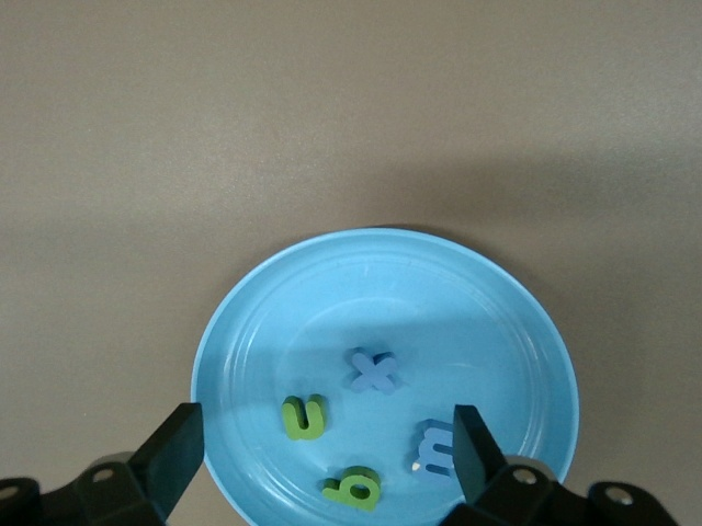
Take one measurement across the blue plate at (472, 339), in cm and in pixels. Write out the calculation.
Real size ≈ 19.2 cm
Edge pixels: (193, 376), (574, 376)
Size in the image = 574 − 193 = 381 px
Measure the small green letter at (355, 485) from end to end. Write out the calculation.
Real size ≈ 2.9 cm
Edge pixels: (332, 479), (380, 493)
Size in the image = √((380 − 332)² + (493 − 479)²) = 50 px
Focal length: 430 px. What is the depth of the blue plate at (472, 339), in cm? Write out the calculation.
Depth = focal length × real size / size in the image = 430 × 19.2 / 381 = 21.7 cm
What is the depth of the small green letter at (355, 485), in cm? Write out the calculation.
Depth = focal length × real size / size in the image = 430 × 2.9 / 50 = 24.9 cm
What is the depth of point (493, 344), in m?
0.23
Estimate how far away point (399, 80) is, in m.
0.21
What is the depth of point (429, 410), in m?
0.24
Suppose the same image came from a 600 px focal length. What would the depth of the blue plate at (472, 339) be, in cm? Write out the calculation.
Depth = focal length × real size / size in the image = 600 × 19.2 / 381 = 30.2 cm
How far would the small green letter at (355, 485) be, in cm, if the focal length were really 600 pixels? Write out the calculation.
Depth = focal length × real size / size in the image = 600 × 2.9 / 50 = 34.8 cm
